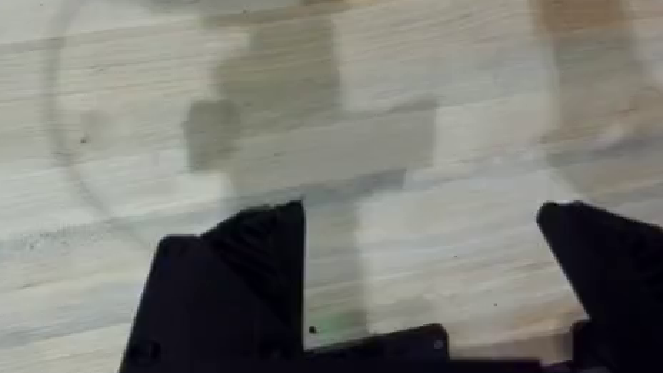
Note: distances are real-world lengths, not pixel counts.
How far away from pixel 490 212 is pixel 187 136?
26.4 cm

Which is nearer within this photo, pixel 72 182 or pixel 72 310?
pixel 72 182

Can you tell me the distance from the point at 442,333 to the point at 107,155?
0.32 meters

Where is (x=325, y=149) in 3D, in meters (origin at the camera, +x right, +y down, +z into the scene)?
(-0.005, -0.030, 0.416)

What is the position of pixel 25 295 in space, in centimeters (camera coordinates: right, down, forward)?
(-24.2, 8.6, 40.0)

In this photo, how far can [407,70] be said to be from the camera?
41.1cm

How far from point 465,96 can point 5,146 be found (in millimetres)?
354

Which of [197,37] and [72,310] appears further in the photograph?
[72,310]

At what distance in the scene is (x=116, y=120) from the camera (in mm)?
378

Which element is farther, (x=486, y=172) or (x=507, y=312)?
(x=507, y=312)

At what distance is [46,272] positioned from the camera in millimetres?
399

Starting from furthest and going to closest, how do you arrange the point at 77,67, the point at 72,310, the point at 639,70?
the point at 639,70 > the point at 72,310 > the point at 77,67

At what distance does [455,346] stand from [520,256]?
103mm

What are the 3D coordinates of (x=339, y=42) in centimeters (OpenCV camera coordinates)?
(0.6, -11.0, 39.5)

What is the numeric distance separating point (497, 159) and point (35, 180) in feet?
1.21

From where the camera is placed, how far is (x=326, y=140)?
0.41 m

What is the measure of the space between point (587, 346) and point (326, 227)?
27.8cm

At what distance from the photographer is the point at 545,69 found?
0.43 m

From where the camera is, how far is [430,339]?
18.55 inches

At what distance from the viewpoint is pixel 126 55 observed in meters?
0.37

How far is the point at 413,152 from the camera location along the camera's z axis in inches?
16.98

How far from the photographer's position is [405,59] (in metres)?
0.41

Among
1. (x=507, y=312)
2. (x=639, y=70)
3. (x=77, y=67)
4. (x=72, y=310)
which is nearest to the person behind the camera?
(x=77, y=67)
